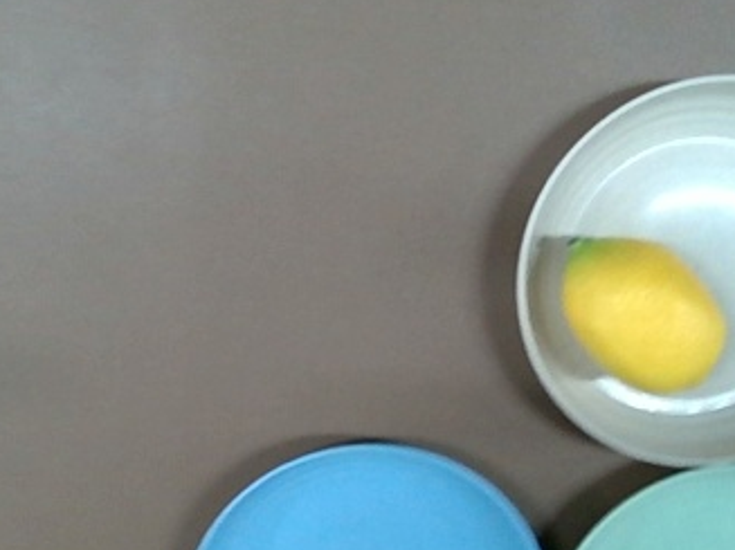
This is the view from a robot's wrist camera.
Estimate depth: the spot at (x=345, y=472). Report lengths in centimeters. I'd estimate 46.8 cm.
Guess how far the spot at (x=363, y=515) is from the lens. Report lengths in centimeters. The depth is 47.4 cm.
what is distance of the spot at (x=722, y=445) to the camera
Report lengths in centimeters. Maybe 46.9 cm.
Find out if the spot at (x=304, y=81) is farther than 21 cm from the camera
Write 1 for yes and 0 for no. 1
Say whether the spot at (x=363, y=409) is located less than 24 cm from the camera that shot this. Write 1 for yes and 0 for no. 0
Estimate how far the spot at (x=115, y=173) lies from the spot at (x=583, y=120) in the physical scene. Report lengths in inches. Roughly 9.5 in.
